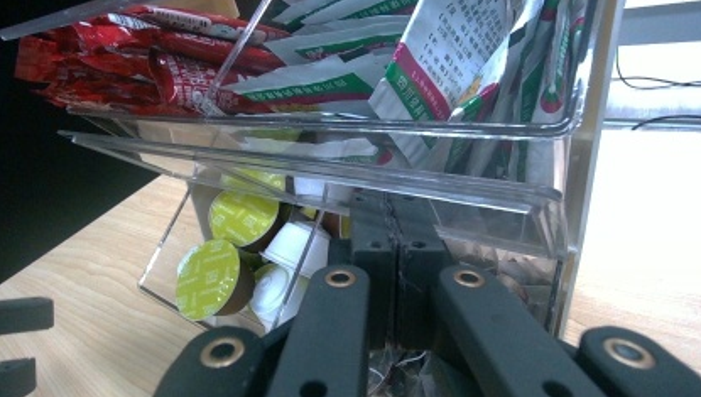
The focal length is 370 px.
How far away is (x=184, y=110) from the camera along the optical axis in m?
0.15

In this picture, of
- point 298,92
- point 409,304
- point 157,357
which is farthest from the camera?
point 157,357

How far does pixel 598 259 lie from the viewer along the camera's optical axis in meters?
0.28

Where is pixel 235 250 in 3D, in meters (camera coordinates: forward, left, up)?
(0.234, 0.073, -0.034)

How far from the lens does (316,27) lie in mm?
172

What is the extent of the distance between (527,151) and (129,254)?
0.47m

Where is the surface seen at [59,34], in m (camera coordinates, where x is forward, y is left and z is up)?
(0.182, 0.145, 0.082)

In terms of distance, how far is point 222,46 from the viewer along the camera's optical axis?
0.515 feet

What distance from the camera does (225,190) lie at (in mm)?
267

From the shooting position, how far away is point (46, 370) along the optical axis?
327 mm

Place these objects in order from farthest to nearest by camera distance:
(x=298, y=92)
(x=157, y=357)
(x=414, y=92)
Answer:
(x=157, y=357), (x=298, y=92), (x=414, y=92)

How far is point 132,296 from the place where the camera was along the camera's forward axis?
1.249ft

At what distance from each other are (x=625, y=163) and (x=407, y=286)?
382mm

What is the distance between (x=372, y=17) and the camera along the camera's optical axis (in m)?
0.16

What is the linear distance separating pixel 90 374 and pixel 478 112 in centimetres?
37.5

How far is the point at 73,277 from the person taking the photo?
17.14 inches

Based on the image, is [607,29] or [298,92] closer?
[607,29]

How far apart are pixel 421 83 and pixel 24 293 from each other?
0.54m

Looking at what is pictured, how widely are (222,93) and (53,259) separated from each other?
490 millimetres

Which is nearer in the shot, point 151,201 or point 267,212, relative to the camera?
point 267,212

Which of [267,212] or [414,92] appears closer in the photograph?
[414,92]

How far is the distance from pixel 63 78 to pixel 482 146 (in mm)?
218

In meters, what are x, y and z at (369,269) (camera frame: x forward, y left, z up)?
(0.082, -0.004, -0.016)
